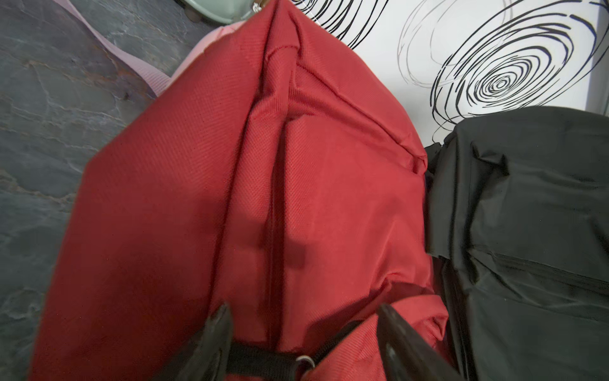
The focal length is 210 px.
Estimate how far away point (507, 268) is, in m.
0.237
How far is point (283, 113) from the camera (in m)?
0.123
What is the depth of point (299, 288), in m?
0.116
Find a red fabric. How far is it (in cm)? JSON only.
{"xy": [250, 200], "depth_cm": 10.5}
